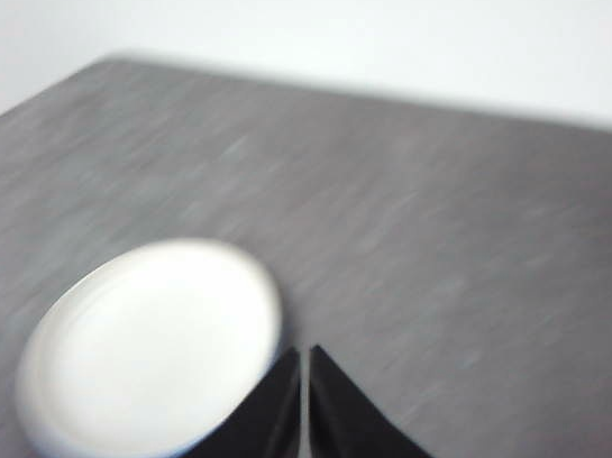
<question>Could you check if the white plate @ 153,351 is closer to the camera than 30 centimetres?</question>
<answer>No.</answer>
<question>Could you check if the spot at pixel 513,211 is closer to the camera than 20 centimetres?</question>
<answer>No.</answer>
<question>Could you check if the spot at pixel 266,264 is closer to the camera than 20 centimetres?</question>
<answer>No.</answer>
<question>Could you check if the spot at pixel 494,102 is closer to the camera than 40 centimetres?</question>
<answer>No.</answer>
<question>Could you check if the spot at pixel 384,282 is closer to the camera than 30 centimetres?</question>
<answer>No.</answer>
